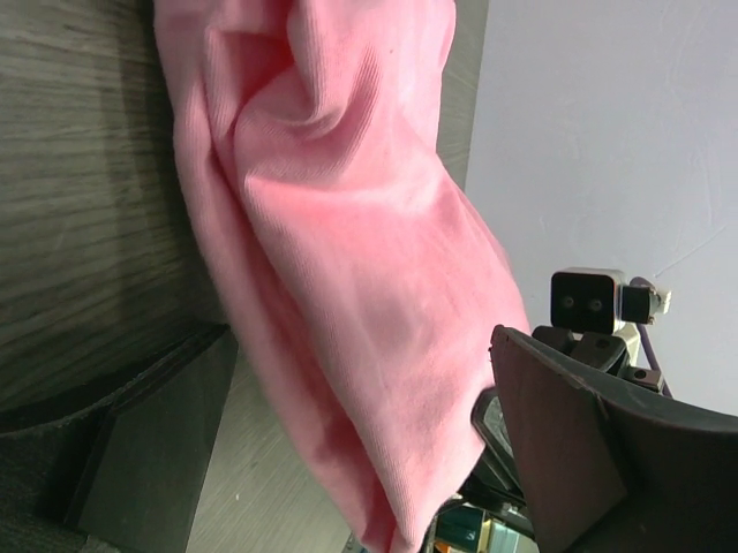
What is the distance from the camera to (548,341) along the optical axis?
0.269 m

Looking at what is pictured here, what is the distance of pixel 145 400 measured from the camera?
91mm

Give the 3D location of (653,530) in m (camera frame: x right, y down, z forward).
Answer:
(0.044, 0.039, 0.069)

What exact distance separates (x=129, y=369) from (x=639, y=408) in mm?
102

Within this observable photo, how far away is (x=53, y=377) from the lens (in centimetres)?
9.8

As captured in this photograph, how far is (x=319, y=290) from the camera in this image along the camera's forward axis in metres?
0.122

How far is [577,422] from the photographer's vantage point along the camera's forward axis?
89 mm

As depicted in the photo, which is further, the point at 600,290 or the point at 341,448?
the point at 600,290

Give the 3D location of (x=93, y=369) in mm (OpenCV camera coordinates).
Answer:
(-66, 22, 107)

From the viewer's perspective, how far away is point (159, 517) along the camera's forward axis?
3.84 inches

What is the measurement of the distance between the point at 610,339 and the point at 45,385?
0.257m

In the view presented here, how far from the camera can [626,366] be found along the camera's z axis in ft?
0.829

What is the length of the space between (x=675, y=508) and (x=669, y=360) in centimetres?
76.4

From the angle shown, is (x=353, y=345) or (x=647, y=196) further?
(x=647, y=196)

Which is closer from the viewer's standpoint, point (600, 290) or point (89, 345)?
point (89, 345)

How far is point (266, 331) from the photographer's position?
12.7 centimetres

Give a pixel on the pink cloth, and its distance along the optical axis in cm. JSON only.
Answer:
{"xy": [345, 265], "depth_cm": 13.1}

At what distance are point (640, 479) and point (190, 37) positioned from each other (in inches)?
4.92
